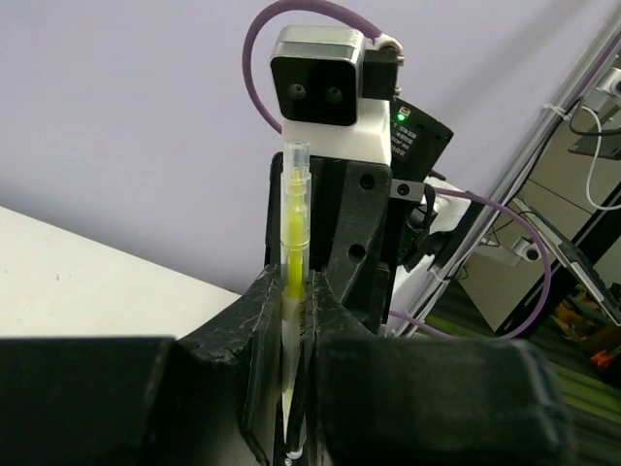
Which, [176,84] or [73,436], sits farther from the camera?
[176,84]

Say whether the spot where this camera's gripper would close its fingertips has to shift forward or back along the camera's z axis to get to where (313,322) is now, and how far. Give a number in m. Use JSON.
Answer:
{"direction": "back", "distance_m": 0.057}

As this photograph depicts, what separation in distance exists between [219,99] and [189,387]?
666 millimetres

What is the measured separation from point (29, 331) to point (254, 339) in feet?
1.799

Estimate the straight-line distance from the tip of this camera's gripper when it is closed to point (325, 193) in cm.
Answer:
5.2

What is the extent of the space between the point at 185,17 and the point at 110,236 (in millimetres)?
421

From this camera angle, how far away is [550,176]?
327.9 cm

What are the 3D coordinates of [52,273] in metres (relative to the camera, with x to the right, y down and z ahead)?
(-0.402, 0.057, 0.589)

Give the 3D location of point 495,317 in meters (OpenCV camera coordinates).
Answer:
(1.638, 0.722, 3.359)

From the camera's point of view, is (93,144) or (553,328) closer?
(93,144)

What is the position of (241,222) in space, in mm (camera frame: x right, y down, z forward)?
(-134, -26, 738)

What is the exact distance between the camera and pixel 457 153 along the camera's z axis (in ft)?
2.209

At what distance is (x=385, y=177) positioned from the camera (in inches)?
6.94

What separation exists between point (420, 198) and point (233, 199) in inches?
22.18

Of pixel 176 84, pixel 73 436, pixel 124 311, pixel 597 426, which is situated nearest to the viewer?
pixel 73 436

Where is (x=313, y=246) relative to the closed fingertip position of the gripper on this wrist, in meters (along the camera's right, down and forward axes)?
(0.008, -0.012, 0.032)

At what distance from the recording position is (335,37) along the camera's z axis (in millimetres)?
174

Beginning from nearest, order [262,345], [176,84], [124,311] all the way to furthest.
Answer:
[262,345] < [124,311] < [176,84]

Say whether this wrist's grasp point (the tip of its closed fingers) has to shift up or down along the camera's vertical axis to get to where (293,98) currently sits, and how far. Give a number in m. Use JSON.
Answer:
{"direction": "up", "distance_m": 0.085}

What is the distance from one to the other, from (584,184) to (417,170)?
342.7 centimetres

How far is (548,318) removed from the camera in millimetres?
4354

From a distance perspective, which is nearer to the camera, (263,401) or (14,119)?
(263,401)

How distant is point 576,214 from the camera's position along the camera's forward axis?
9.648 feet

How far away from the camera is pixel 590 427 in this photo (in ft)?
8.643

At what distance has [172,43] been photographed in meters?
0.607

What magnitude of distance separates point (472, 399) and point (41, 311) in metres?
0.631

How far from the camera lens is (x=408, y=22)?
588 millimetres
